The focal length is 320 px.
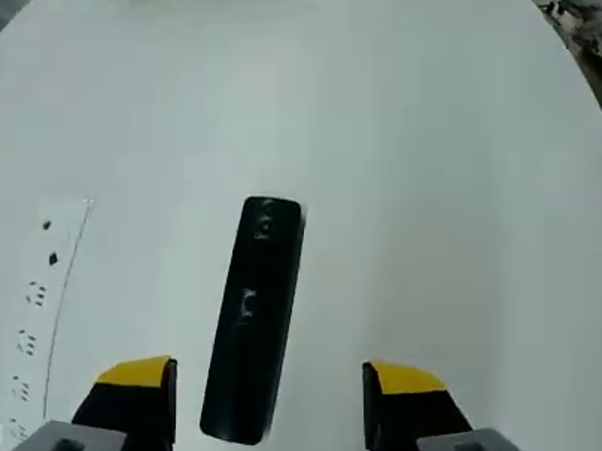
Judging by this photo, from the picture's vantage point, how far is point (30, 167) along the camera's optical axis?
22.6 cm

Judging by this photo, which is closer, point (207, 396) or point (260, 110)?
point (207, 396)

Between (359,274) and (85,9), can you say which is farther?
(85,9)

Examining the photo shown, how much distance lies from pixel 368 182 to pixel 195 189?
4.85 inches

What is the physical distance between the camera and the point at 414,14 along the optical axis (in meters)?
0.299

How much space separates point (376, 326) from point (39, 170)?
0.322 m

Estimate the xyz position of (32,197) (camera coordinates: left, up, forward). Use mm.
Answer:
(250, 22, 214)

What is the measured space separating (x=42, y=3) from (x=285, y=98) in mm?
701

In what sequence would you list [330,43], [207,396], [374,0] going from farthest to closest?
[374,0] > [330,43] > [207,396]

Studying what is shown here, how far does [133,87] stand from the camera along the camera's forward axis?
10.10 inches

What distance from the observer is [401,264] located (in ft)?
0.647

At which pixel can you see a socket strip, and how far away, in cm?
(40,314), 17.9 cm

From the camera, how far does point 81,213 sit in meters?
0.209

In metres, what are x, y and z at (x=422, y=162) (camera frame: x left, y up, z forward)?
(-0.093, 0.046, 0.224)

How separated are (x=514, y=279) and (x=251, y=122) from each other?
9.30 inches

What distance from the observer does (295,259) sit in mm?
196

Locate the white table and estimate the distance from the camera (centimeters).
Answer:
(376, 121), 23.7 centimeters

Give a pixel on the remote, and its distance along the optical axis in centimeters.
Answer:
(254, 319), 17.6 centimeters

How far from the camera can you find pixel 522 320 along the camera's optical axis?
0.593ft

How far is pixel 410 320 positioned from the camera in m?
0.185
